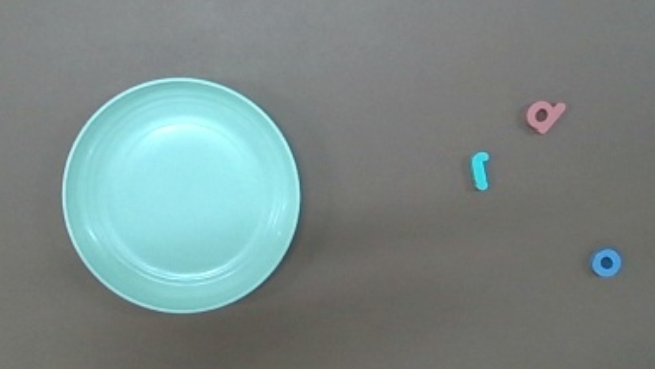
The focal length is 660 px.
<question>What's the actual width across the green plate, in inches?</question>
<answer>about 7.8 inches</answer>
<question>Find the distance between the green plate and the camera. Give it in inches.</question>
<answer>about 22.2 inches</answer>
